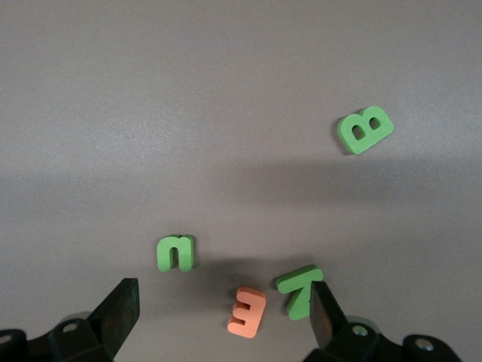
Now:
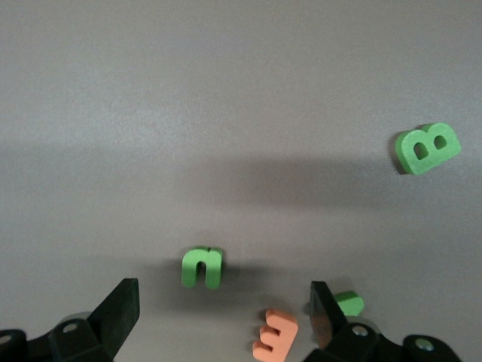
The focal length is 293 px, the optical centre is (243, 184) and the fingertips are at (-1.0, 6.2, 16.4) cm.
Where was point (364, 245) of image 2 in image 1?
[320, 226]
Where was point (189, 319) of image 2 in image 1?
[167, 301]
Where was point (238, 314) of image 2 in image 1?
[211, 293]
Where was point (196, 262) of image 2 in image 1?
[169, 248]
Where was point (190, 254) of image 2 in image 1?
[163, 242]
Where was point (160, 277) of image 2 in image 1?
[139, 265]
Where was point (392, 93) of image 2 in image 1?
[331, 82]
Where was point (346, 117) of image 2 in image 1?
[292, 108]
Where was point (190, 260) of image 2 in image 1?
[164, 247]
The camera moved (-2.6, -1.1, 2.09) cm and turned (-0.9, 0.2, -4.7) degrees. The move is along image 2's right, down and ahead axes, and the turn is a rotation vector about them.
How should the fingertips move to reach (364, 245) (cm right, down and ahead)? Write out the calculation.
In image 1: (320, 226)
Lens distortion: small
With the camera's turn undone = (320, 226) rotated by (0.9, -0.2, 4.7) degrees = (315, 227)
Disparity in x = 315 - 364 = -49 px
Pixels from centre = 315 - 243 = 72 px
Depth = (focal length * move right - pixels from centre * move ahead) / disparity = (293 * (-2.6) - 72 * 2.09) / (-49) = (-761.8 - 150.48) / (-49) = -912.28 / (-49) = 18.6 cm
Right of the camera = (x - centre x) * depth / focal length = (364 - 243) * 18.6 / 293 = 7.7 cm
Down from the camera = (y - centre y) * depth / focal length = (245 - 184) * 18.6 / 293 = 3.9 cm
Offset = (right, down, depth) - fingertips = (7.7, 3.9, 18.6) - (-1.0, 6.2, 16.4) = (8.7, -2.3, 2.2) cm
Between the fingers? no
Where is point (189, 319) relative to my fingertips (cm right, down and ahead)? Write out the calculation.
In image 1: (167, 301)
Lens distortion: small
With the camera's turn undone = (167, 301) rotated by (0.9, -0.2, 4.7) degrees = (157, 289)
Disparity in x = 157 - 189 = -32 px
Pixels from centre = 157 - 243 = -86 px
Depth = (focal length * move right - pixels from centre * move ahead) / disparity = (293 * (-2.6) - (-86) * 2.09) / (-32) = (-761.8 - (-179.74)) / (-32) = -582.06 / (-32) = 18.2 cm
Right of the camera = (x - centre x) * depth / focal length = (189 - 243) * 18.2 / 293 = -3.4 cm
Down from the camera = (y - centre y) * depth / focal length = (319 - 184) * 18.2 / 293 = 8.4 cm
Offset = (right, down, depth) - fingertips = (-3.4, 8.4, 18.2) - (-1.0, 6.2, 16.4) = (-2.4, 2.2, 1.8) cm
Between the fingers? no
